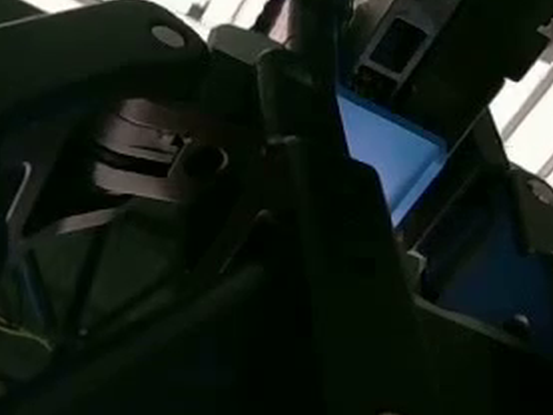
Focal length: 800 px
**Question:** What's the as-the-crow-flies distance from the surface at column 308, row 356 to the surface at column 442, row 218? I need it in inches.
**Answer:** 3 inches

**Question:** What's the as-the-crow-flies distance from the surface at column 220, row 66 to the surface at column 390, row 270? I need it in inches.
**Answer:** 2 inches

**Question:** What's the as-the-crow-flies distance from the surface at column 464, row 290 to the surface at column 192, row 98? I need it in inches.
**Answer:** 2 inches

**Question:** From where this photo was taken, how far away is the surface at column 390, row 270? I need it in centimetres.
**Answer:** 8 centimetres

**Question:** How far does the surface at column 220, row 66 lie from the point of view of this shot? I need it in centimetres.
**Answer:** 11 centimetres

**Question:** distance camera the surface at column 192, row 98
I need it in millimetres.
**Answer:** 109 millimetres

